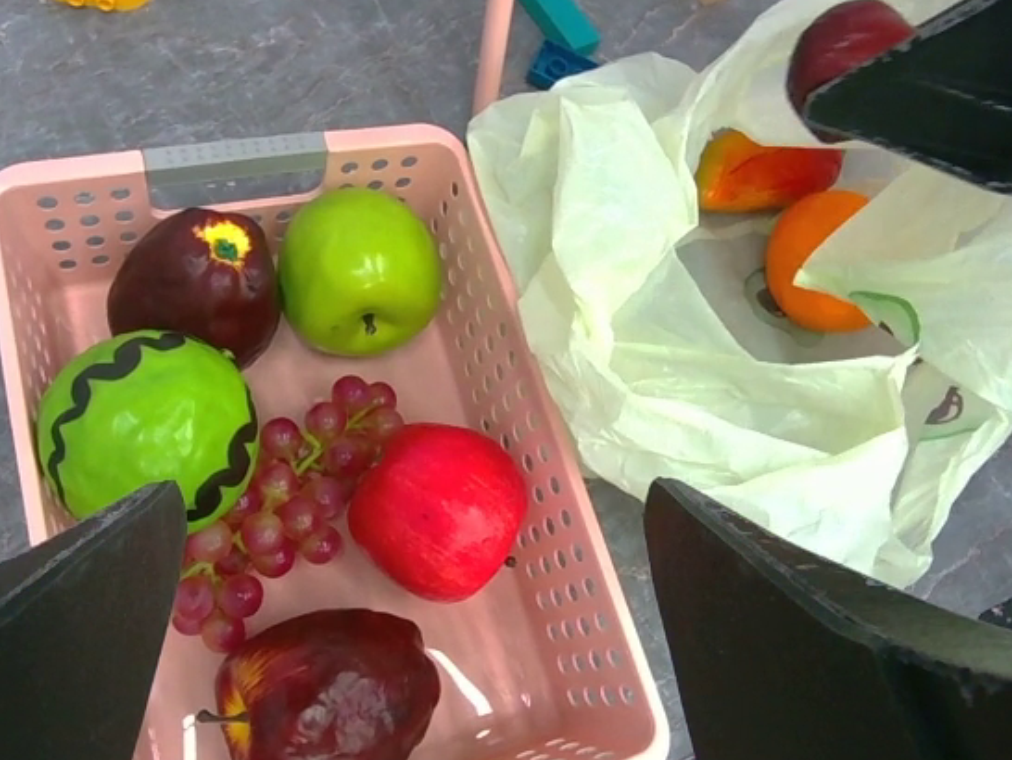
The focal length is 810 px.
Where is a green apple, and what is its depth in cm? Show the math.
Location: (360, 251)
Edges: (360, 188), (360, 354)
Size in the image = 354 - 188 = 166 px
Physical size ≈ 7.7 cm
Depth = focal length × physical size / size in the image = 810 × 7.7 / 166 = 37.6 cm
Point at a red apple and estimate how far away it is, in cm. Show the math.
Location: (436, 514)
Edges: (393, 578), (489, 439)
Size in the image = √((489 - 393)² + (578 - 439)²) = 169 px
Physical size ≈ 7.0 cm
Depth = focal length × physical size / size in the image = 810 × 7.0 / 169 = 33.6 cm
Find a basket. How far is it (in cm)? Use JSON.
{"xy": [540, 740], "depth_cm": 36.0}
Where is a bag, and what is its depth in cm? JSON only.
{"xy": [834, 430], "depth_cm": 29.0}
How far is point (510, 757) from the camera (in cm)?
34.7
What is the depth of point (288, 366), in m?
0.397
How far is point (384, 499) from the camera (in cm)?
32.9
